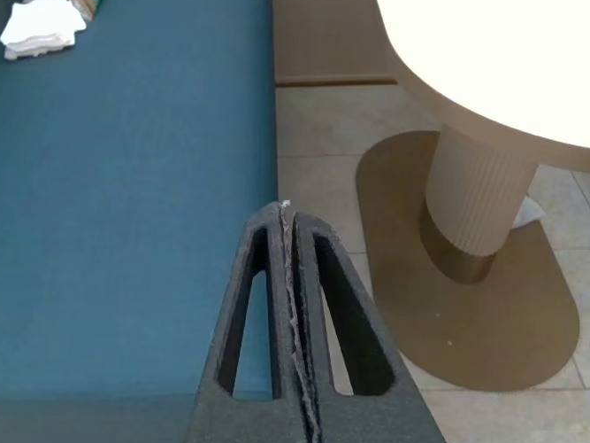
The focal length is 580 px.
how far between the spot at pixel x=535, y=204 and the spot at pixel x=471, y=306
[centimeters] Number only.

33.2

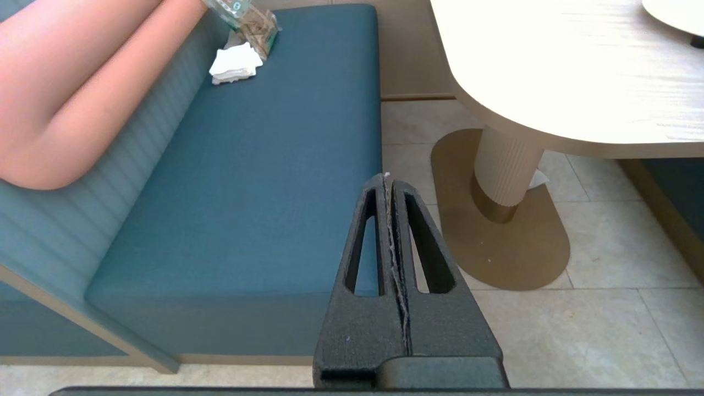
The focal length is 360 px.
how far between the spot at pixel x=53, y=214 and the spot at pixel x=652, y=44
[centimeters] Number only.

87.1

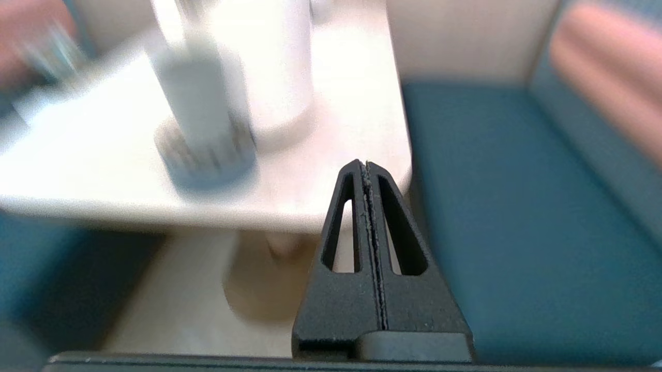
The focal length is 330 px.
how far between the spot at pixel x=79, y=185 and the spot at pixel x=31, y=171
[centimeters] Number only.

8.4

